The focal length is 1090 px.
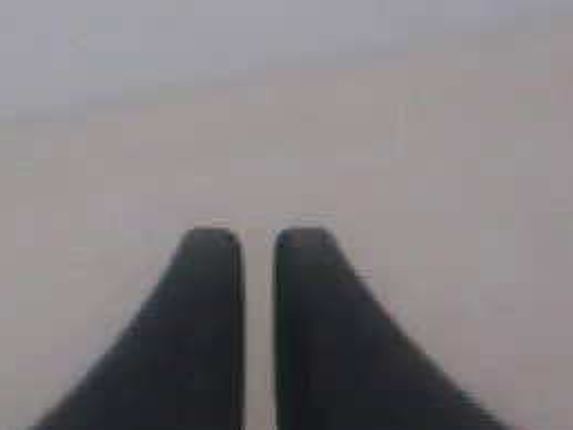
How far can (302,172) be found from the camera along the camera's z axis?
57.5cm

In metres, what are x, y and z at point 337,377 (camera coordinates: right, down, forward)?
(0.004, 0.012, 0.087)

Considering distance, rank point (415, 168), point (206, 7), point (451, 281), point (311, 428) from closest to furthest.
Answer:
point (311, 428), point (451, 281), point (415, 168), point (206, 7)

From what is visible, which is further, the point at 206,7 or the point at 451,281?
the point at 206,7

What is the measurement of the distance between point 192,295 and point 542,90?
20.90 inches

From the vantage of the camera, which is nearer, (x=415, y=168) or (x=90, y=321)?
(x=90, y=321)

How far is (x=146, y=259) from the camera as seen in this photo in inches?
21.01

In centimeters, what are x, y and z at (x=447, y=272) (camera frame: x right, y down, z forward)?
(6.9, 2.4, 48.3)

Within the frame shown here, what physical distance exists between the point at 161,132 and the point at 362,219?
6.54 inches

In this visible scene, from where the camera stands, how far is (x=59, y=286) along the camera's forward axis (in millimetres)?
527

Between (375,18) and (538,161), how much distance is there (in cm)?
17.0

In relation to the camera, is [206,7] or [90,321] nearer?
[90,321]

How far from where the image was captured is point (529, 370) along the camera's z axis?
1.397 feet

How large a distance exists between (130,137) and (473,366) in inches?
11.22

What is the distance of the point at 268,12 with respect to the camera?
667mm

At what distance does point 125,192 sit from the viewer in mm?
590

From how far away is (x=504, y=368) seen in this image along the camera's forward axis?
0.429 m

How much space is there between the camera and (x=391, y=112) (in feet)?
2.011

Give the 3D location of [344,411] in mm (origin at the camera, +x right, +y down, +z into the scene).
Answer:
(4, 14, 82)

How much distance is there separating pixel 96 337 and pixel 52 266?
68 mm

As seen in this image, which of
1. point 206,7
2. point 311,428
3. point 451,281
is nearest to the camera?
point 311,428

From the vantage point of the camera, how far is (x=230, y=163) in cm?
59.5

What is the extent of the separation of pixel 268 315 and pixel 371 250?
41.1 cm
